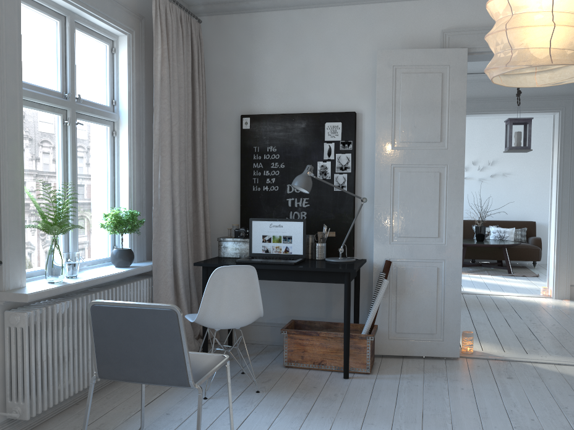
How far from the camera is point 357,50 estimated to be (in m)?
4.35

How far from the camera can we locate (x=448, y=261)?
4.13m

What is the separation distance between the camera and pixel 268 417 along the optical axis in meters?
3.04

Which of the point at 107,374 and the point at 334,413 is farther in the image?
the point at 334,413

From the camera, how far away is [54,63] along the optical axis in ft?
10.8

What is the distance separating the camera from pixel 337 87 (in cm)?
440

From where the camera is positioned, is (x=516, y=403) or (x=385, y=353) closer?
(x=516, y=403)

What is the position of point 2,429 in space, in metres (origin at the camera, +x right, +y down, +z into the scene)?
(-1.42, 1.07, 2.72)

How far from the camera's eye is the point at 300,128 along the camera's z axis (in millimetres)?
4424

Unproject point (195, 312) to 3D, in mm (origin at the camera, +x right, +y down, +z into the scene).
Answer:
(-717, 761, 4269)

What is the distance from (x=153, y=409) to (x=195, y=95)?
2.40 metres

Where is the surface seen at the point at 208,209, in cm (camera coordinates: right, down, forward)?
(-65, -5, 455)

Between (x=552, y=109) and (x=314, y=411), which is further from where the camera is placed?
(x=552, y=109)

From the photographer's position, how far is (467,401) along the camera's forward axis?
3.29 metres

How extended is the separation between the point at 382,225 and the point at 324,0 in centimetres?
182

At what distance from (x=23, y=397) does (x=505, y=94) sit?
20.7 ft

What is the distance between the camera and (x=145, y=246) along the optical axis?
13.4 ft

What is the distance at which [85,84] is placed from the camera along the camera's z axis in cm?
359

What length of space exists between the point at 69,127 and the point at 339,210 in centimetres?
207

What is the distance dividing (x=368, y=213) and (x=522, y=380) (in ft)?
5.37

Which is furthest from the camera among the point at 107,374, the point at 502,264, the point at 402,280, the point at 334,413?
the point at 502,264

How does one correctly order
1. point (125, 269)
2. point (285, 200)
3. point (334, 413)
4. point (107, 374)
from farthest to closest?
point (285, 200)
point (125, 269)
point (334, 413)
point (107, 374)

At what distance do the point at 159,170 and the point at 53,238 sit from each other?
1.07 m
